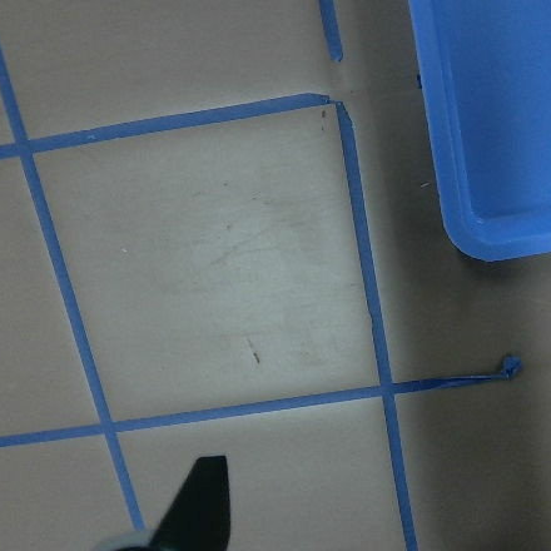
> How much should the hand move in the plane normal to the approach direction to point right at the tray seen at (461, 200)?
2.2 in to the right, 2.6 in up
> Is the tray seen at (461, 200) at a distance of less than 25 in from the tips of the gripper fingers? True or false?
True
